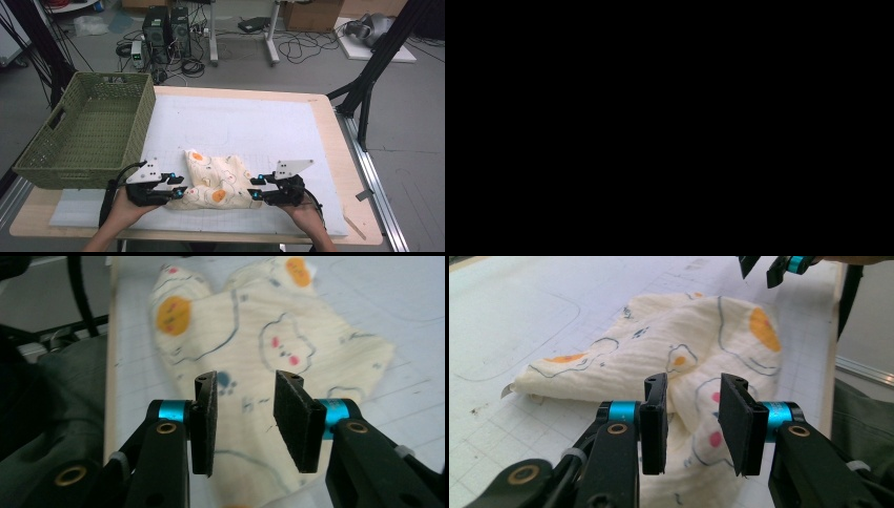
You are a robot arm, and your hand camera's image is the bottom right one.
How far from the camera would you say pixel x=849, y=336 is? 104.7 cm
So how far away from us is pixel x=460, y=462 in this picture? 16.3 cm
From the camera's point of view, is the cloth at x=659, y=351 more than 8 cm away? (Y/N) Y
